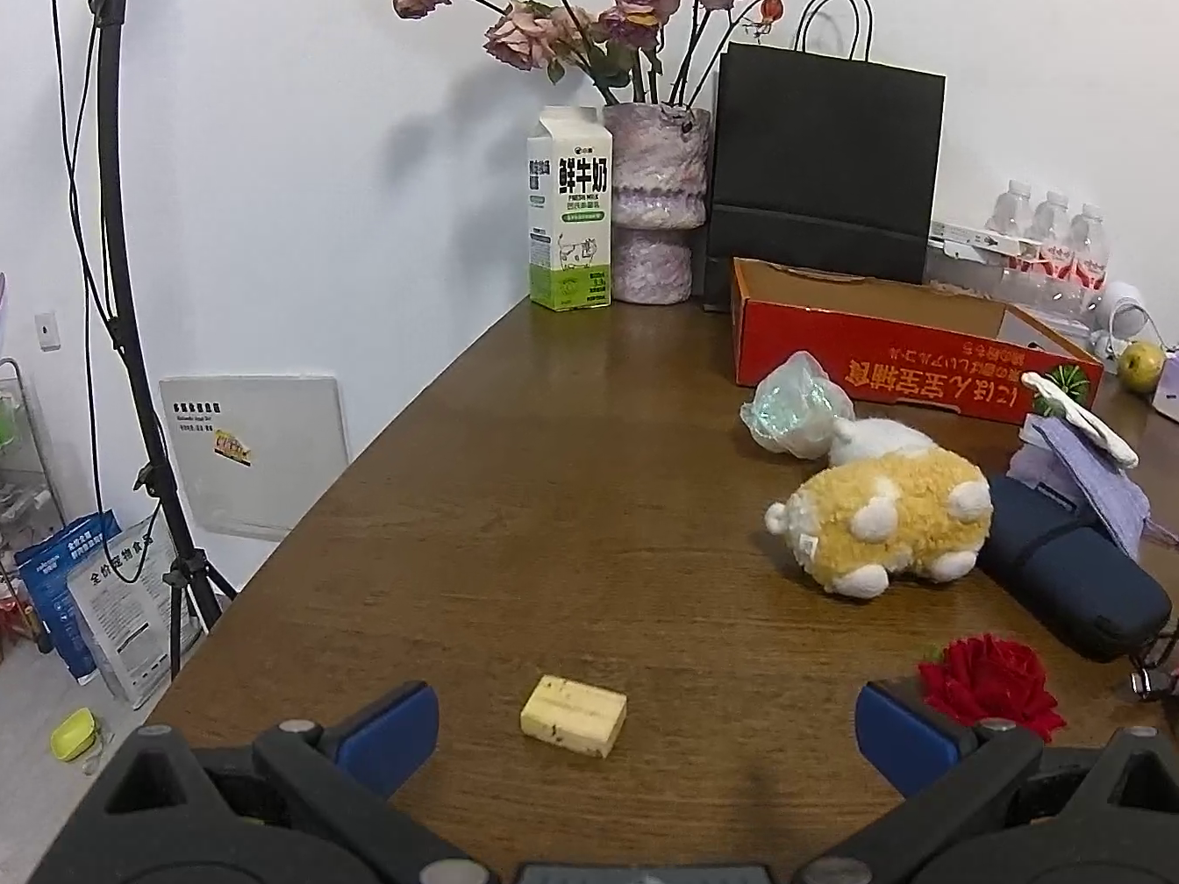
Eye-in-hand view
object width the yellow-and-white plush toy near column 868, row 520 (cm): 5.8
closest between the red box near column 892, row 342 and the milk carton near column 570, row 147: red box
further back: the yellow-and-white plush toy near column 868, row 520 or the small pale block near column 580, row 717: yellow-and-white plush toy
